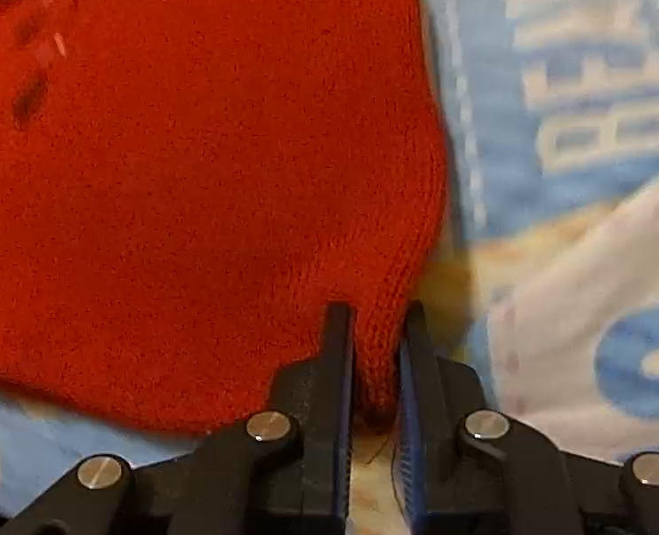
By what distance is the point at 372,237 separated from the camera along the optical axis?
0.146m

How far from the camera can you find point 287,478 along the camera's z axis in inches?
2.95

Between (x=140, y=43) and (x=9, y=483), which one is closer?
(x=9, y=483)

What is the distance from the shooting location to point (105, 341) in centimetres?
16.8

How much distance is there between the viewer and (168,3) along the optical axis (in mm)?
228

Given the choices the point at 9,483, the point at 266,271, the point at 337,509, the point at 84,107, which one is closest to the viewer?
the point at 337,509

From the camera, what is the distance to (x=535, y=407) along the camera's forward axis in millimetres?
127

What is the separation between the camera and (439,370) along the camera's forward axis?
9.8cm

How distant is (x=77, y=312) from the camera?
176mm

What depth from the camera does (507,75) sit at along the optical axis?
0.521 feet

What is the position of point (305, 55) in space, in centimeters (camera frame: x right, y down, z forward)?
(-0.9, -7.4, 18.2)

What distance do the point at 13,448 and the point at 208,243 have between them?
12.2 cm

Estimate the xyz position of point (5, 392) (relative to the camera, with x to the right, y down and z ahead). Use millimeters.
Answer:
(-130, 55, 189)

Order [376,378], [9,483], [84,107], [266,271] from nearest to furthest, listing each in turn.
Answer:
1. [376,378]
2. [266,271]
3. [9,483]
4. [84,107]

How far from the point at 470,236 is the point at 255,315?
64 mm

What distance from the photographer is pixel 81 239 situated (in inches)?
7.38

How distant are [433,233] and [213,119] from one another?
93mm

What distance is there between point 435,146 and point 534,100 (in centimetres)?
3.6

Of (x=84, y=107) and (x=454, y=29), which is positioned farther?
(x=84, y=107)

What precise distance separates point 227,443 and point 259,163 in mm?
111

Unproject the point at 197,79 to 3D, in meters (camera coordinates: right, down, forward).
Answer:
(-0.052, -0.071, 0.198)

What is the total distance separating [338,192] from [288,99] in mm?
43

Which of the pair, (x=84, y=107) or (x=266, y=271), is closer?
(x=266, y=271)
